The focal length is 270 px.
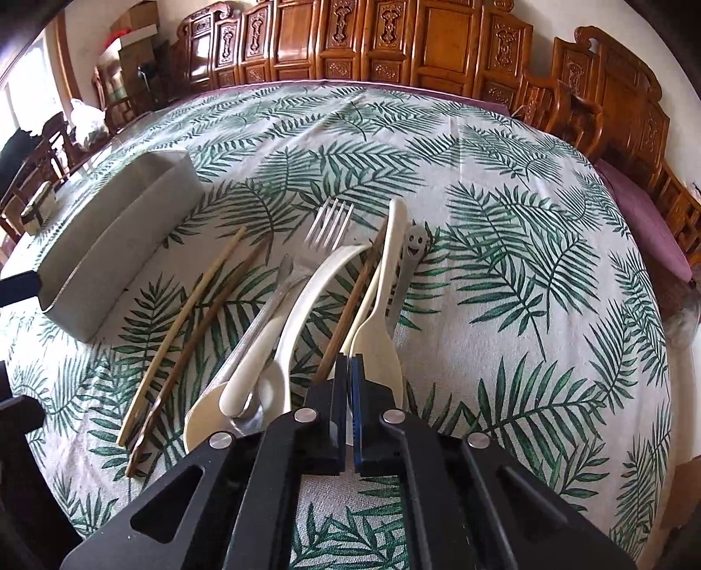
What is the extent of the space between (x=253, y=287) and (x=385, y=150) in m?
0.22

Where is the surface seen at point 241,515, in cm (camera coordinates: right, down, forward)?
(-2.3, 4.7, 4.0)

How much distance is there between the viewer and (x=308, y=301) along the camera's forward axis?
5.57 inches

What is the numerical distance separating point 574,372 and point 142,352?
1.000ft

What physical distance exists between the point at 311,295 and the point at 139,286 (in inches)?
6.44

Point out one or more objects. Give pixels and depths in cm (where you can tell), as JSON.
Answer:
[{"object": "tray", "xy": [118, 228]}, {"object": "cream spoon", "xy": [386, 285], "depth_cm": 15.7}, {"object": "dark chopstick", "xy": [350, 302], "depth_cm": 16.5}, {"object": "smiley-handled metal spoon", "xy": [412, 249], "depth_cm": 19.0}]

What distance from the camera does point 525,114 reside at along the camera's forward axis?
1.961 feet

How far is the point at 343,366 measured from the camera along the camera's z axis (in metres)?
0.11

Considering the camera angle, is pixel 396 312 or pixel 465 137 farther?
pixel 465 137

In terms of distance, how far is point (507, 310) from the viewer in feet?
0.53

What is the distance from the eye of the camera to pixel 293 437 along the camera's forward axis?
0.223ft

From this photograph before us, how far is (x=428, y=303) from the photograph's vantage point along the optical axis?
16.7 cm

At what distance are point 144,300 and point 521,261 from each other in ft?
1.01

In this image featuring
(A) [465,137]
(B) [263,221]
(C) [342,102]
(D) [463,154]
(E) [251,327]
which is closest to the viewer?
(E) [251,327]

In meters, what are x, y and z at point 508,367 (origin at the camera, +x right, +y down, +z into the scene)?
(0.097, 0.044, 0.141)

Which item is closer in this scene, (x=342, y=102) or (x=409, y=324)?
(x=409, y=324)

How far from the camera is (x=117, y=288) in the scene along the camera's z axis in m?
0.17

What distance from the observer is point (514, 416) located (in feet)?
0.41
